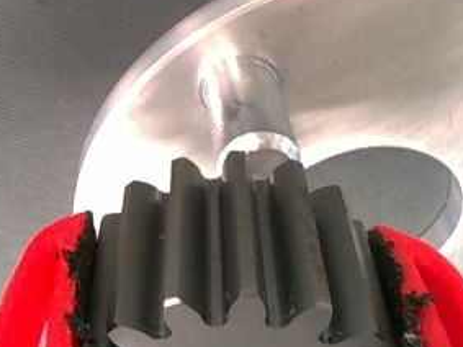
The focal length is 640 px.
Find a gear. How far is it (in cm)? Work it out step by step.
Position in the image: (244, 342)
Endpoints: (90, 311), (386, 316)
Apparent size = sqrt((386 - 90)**2 + (316 - 311)**2) = 296 px
True size ~ 3.7 cm
Distance from the camera = focal length * true size / apparent size = 640 * 3.7 / 296 = 8.0 cm
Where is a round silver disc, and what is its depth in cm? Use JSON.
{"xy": [450, 56], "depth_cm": 12.5}
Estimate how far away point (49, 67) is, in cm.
13.0
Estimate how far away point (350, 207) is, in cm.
15.7
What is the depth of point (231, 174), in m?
0.09
